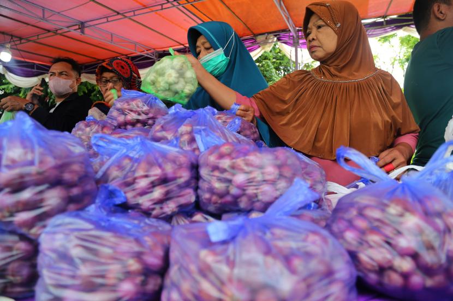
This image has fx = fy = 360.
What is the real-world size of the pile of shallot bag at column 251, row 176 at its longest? 21 centimetres
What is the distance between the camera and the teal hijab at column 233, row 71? 128 centimetres
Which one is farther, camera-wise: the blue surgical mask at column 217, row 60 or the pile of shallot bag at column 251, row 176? the blue surgical mask
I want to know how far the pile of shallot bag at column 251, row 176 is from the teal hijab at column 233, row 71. 75 centimetres
